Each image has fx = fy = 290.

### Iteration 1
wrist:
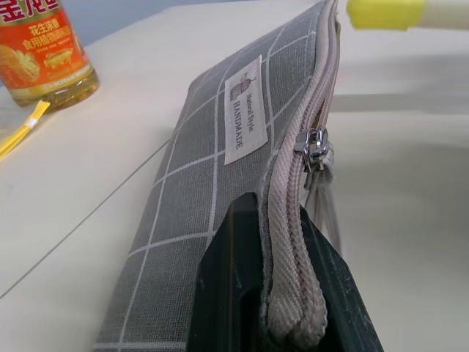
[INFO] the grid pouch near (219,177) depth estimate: 12.5 centimetres
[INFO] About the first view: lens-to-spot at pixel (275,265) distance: 6.3 centimetres
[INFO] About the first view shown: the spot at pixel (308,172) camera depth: 8.9 centimetres

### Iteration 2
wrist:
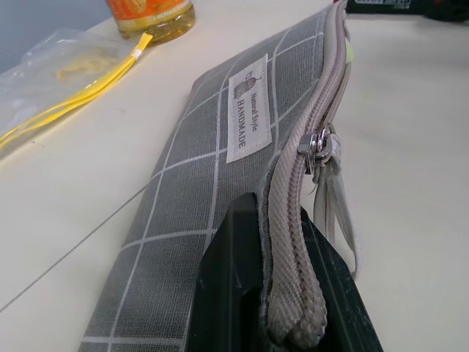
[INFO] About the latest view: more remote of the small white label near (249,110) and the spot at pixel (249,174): the small white label near (249,110)
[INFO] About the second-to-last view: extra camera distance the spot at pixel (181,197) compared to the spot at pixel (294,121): 3.9 centimetres

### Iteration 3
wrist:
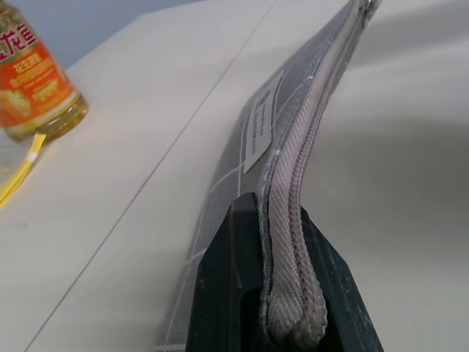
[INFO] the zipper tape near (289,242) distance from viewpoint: 6.5 centimetres
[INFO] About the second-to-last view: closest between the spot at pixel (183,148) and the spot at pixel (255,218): the spot at pixel (255,218)
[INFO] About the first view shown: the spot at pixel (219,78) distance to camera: 17.9 centimetres
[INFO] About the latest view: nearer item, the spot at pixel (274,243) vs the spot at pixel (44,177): the spot at pixel (274,243)
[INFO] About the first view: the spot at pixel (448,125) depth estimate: 19.9 centimetres
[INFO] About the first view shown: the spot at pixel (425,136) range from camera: 19.5 centimetres
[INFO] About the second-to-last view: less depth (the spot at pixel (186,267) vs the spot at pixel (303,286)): the spot at pixel (303,286)
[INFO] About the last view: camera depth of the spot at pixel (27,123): 34.6 centimetres
